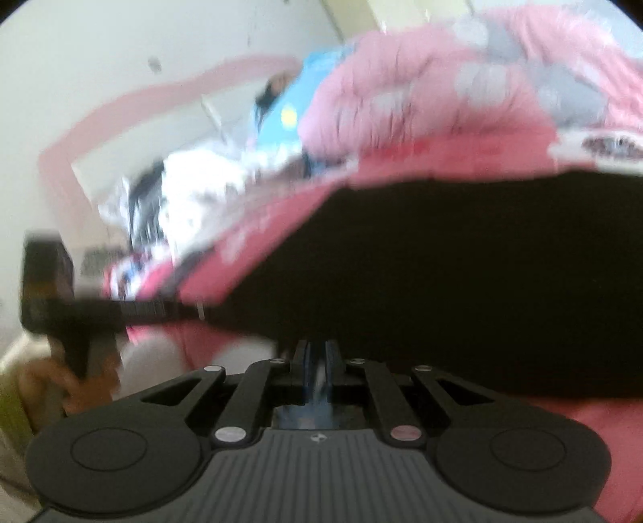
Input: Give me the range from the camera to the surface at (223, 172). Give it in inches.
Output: Roughly 21.1 in
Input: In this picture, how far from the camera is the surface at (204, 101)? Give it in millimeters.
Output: Roughly 1079 mm
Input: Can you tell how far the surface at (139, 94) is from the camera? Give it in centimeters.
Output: Roughly 89.7 cm
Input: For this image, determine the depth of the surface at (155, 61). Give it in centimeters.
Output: Roughly 92.6 cm
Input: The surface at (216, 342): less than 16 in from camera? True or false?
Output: True
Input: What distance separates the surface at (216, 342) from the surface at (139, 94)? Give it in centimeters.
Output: Roughly 119.8 cm
